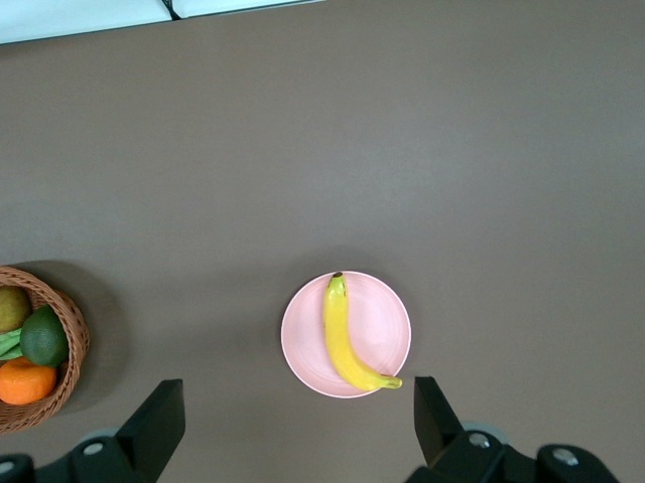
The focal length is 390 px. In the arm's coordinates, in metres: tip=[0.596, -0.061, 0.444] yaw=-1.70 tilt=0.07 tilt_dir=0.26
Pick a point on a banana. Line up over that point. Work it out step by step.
Banana: pixel (353, 369)
Where the gripper would land: (323, 267)
Gap right in the picture ≈ 0.043 m
Gap up in the picture ≈ -0.153 m
Picture right, in the arm's axes = (cos(yaw), sin(yaw)) = (cos(-1.70), sin(-1.70)) = (-0.129, -0.992)
Picture up, in the arm's axes = (-sin(yaw), cos(yaw)) = (0.992, -0.129)
Move = gap right × picture right + gap up × picture up = 0.043 × (-0.129, -0.992) + (-0.153) × (0.992, -0.129) = (-0.157, -0.023) m
New position = tip + move = (0.596, -0.061) + (-0.157, -0.023) = (0.439, -0.084) m
Length of the move = √((-0.157)² + (-0.023)²) = 0.159 m
Lined up before moving (within 0.02 m)? 0.159 ≥ 0.02, so no
